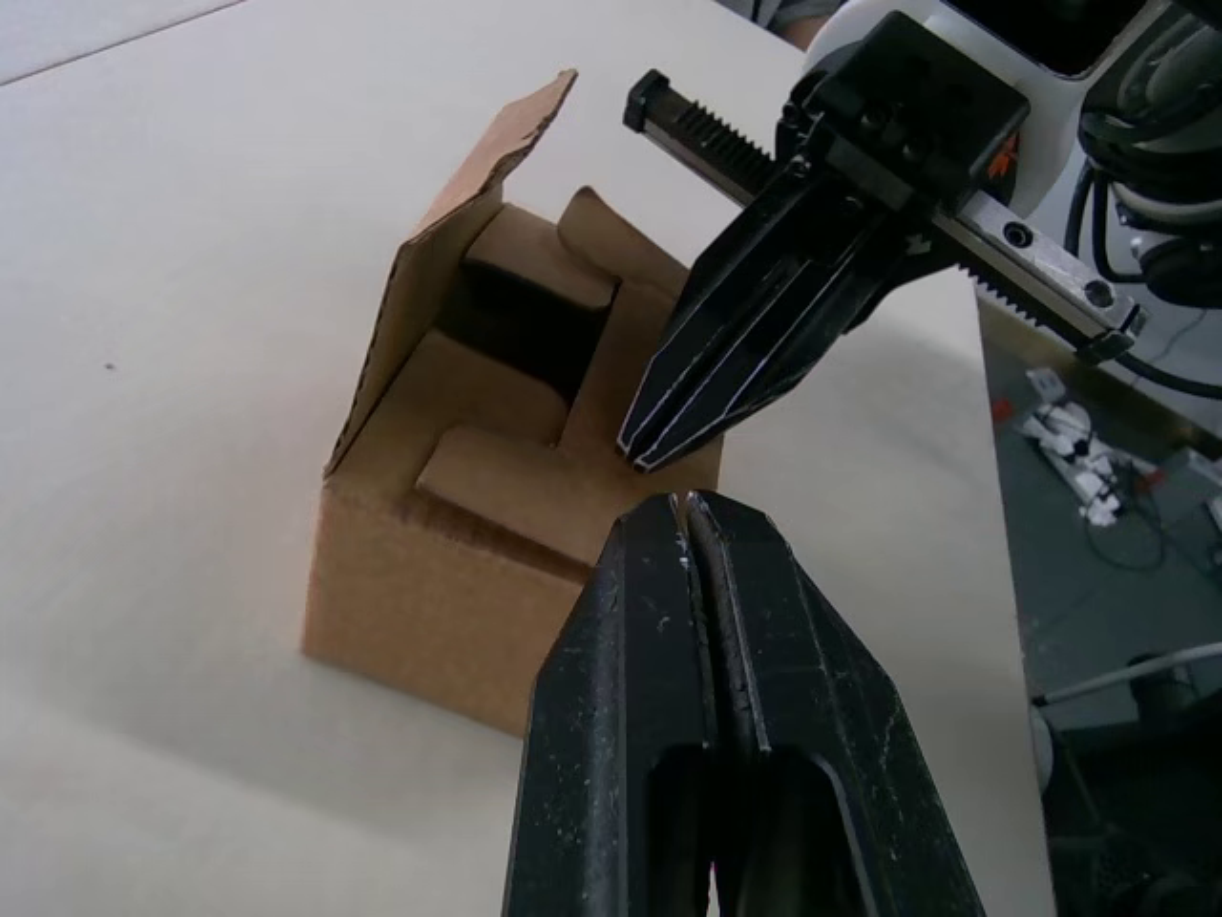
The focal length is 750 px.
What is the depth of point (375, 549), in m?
0.126
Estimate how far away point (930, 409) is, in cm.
30.4
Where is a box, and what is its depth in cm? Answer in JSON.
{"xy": [478, 486], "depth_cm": 12.4}
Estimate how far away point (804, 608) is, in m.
0.068
